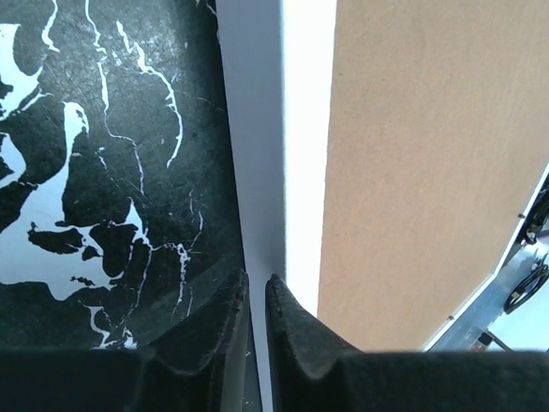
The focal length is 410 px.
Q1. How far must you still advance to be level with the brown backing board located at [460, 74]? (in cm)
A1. ~8.2 centimeters

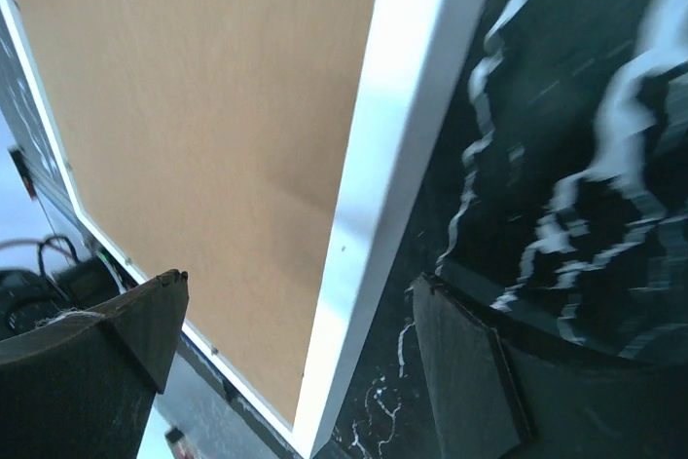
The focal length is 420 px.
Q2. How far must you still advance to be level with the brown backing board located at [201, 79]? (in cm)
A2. ~8.7 centimeters

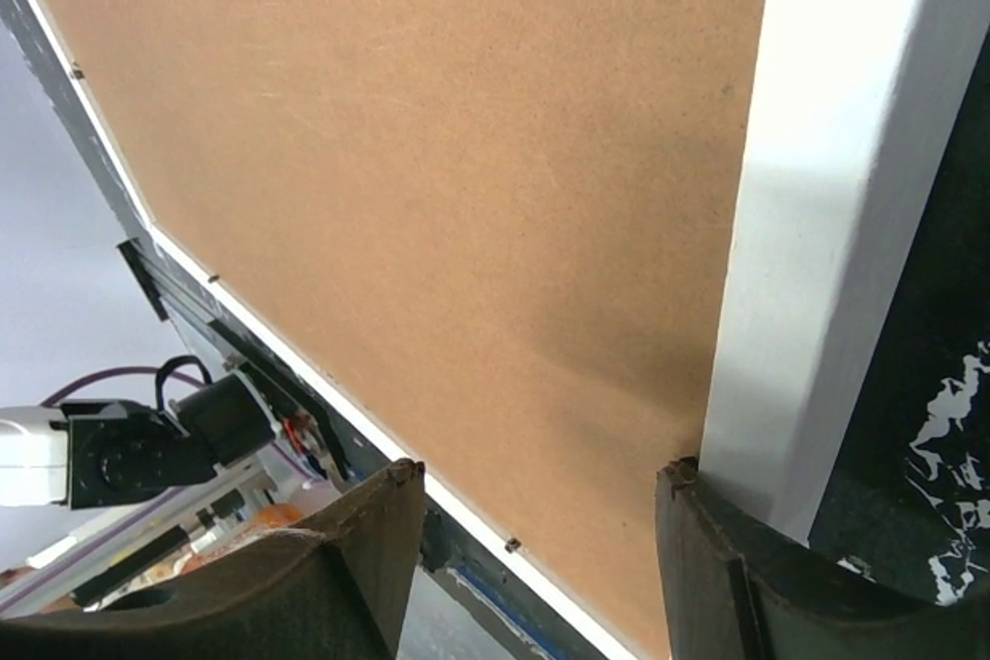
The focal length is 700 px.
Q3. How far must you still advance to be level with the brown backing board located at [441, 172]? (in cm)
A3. ~6.1 centimeters

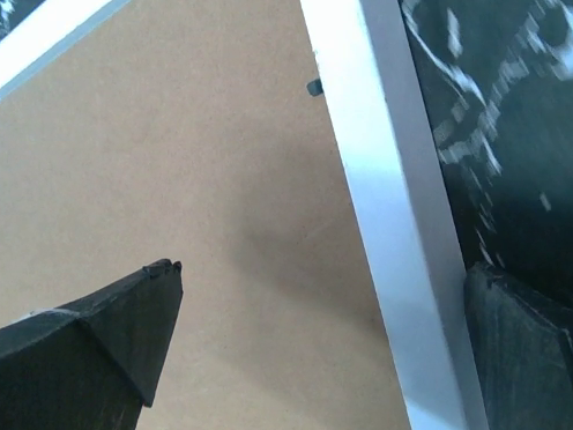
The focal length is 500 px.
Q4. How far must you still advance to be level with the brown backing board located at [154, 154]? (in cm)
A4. ~7.7 centimeters

